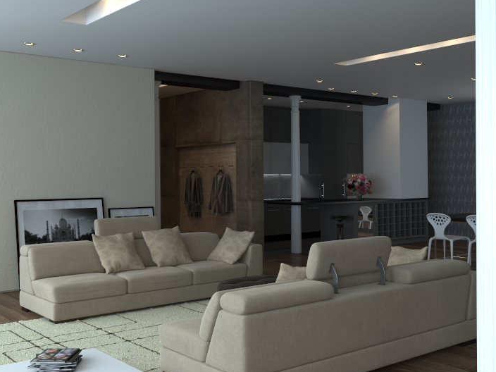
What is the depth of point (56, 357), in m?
4.03
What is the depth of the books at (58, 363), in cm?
403.7
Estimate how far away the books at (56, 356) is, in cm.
403.8
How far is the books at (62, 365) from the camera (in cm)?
403.9
